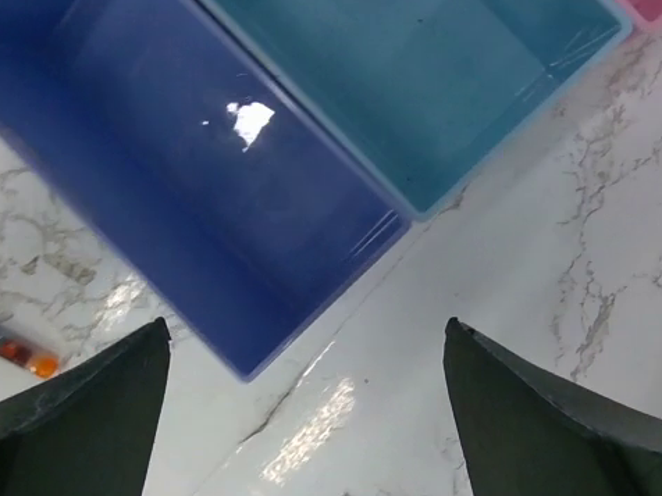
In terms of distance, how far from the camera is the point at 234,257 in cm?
23.3

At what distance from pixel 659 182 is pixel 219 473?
22.7 centimetres

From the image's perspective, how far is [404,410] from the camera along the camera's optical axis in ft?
0.783

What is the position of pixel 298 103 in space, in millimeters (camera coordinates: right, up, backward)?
(-9, 41, -154)

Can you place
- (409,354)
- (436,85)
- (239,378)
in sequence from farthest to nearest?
1. (409,354)
2. (436,85)
3. (239,378)

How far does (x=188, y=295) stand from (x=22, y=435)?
105 millimetres

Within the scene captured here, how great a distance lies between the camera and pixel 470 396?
125 millimetres

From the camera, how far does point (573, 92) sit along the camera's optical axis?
0.213m

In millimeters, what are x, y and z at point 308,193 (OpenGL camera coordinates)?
(-10, 22, -227)

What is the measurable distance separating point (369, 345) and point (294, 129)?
97 mm

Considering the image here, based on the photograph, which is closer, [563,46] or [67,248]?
[563,46]

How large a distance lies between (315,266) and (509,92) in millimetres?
103

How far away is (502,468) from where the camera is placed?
10.5cm

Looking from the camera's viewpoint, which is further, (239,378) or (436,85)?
(436,85)

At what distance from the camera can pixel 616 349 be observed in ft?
0.735

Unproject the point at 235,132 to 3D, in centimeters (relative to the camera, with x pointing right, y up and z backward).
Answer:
(-4.0, 4.8, -22.7)

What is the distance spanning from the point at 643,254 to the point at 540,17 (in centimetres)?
10.1

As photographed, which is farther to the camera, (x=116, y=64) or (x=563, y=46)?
(x=116, y=64)

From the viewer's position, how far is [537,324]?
0.226 metres

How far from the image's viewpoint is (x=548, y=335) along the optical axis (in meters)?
0.226

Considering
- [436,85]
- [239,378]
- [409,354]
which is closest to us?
[239,378]

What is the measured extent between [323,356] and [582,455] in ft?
0.559

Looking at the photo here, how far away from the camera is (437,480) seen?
24.1 cm
